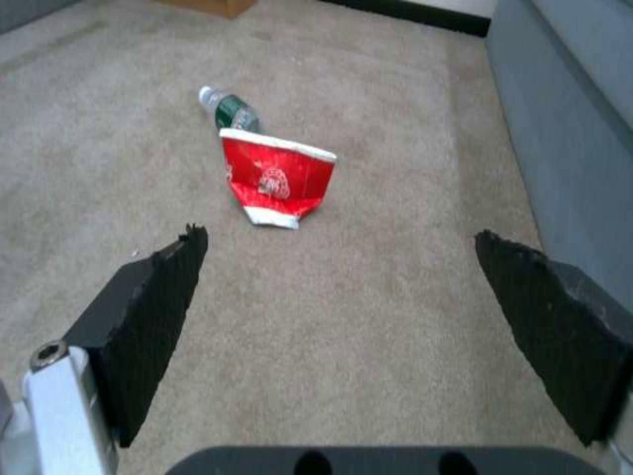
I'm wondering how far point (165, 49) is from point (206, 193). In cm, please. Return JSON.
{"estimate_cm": 50.2}
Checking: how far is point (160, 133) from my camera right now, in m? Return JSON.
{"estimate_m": 0.579}
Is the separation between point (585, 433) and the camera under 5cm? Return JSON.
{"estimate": false}
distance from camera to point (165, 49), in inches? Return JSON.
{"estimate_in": 32.1}
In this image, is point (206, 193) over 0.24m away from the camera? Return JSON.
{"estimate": true}
